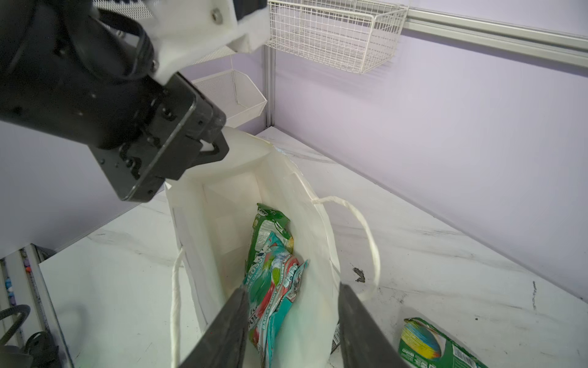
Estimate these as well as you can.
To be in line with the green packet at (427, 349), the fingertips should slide 23 centimeters right.
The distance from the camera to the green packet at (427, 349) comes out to 34 centimeters.
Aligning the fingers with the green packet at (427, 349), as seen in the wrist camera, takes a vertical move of 30 centimeters down.
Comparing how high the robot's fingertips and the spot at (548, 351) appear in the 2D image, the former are higher.
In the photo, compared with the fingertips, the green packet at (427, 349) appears lower.
